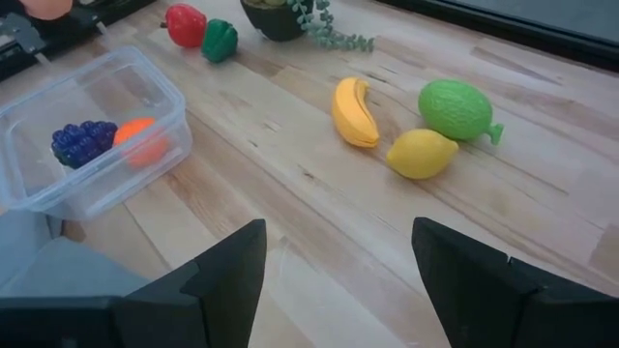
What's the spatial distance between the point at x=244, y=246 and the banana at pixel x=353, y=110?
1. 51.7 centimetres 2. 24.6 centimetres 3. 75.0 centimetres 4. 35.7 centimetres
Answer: 2
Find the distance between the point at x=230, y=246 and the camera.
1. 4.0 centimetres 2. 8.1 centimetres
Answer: 2
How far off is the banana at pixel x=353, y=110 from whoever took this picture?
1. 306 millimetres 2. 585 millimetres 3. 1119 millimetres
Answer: 1
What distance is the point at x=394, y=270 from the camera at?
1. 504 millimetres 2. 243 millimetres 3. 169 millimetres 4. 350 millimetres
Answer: 2
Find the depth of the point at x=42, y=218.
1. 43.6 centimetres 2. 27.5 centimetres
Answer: 2
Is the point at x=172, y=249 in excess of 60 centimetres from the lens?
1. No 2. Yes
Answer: 1
